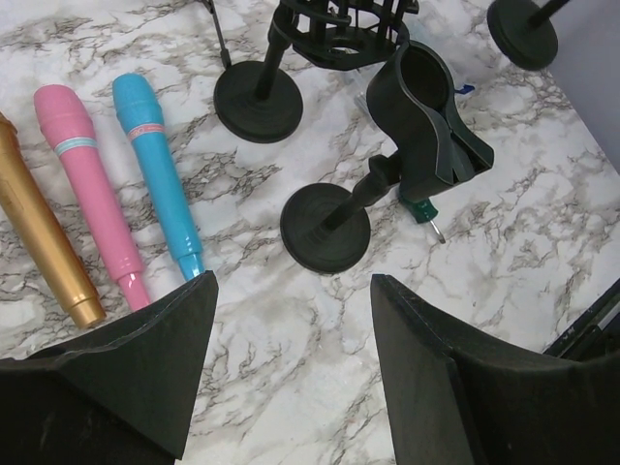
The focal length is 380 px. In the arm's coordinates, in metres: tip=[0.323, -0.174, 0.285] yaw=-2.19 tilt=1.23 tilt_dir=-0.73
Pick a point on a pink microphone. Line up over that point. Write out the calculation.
Pink microphone: at (65, 123)
Going straight down, the gripper lands at: (229, 337)
Error right in the image ≈ -0.172 m
Error up in the image ≈ 0.188 m
Image right, in the arm's axes = (cos(yaw), sin(yaw)) = (cos(-2.19), sin(-2.19)) = (-0.580, -0.814)
Image up, in the arm's axes = (-sin(yaw), cos(yaw)) = (0.814, -0.580)
Move = error right · image right + error up · image up = -0.172 · (-0.580, -0.814) + 0.188 · (0.814, -0.580) = (0.253, 0.031) m
Target = tip + move = (0.323, -0.174) + (0.253, 0.031) = (0.576, -0.143) m
Length of the move = √(0.253² + 0.031²) = 0.255 m
Lined up before the move (within 0.02 m)? 0.255 ≥ 0.02, so no
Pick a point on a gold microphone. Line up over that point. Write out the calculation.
Gold microphone: at (33, 220)
Going straight down, the gripper lands at: (229, 337)
Error right in the image ≈ -0.183 m
Error up in the image ≈ 0.093 m
Image right, in the arm's axes = (cos(yaw), sin(yaw)) = (cos(-2.19), sin(-2.19)) = (-0.580, -0.814)
Image up, in the arm's axes = (-sin(yaw), cos(yaw)) = (0.814, -0.580)
Move = error right · image right + error up · image up = -0.183 · (-0.580, -0.814) + 0.093 · (0.814, -0.580) = (0.182, 0.095) m
Target = tip + move = (0.323, -0.174) + (0.182, 0.095) = (0.505, -0.079) m
Length of the move = √(0.182² + 0.095²) = 0.205 m
Lined up before the move (within 0.02 m)? 0.205 ≥ 0.02, so no
